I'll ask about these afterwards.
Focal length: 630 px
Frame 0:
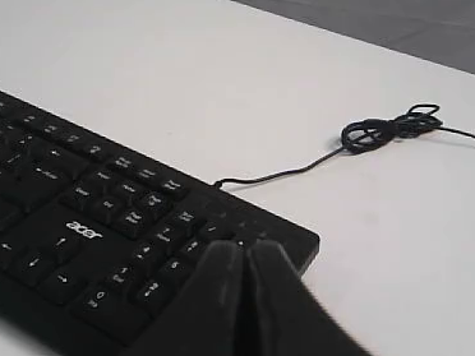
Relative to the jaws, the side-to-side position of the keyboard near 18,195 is 0.125 m to the left.
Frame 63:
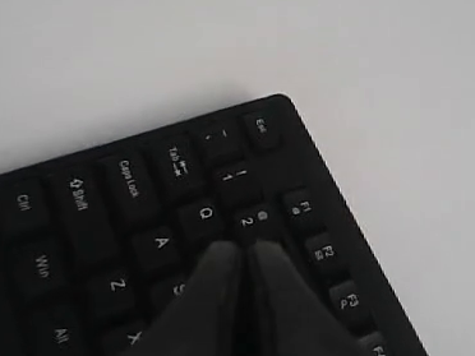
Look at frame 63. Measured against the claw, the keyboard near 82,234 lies left.
